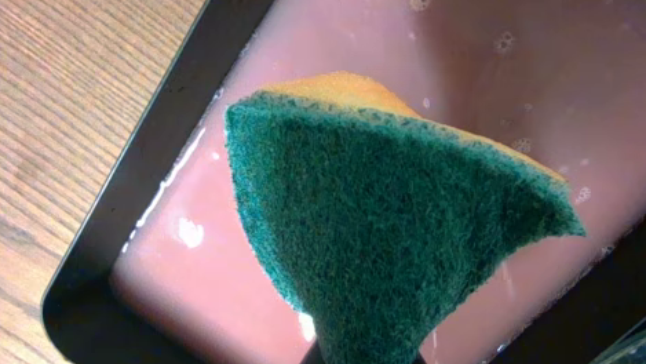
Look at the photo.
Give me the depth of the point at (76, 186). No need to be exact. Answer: About 23 cm.
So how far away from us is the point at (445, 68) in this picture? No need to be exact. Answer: Approximately 18 cm.
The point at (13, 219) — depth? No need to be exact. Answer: Depth: 24 cm.
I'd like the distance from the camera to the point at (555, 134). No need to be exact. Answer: 17 cm or so.
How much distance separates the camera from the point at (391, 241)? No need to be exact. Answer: 7 cm.
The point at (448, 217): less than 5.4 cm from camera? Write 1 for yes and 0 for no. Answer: 0
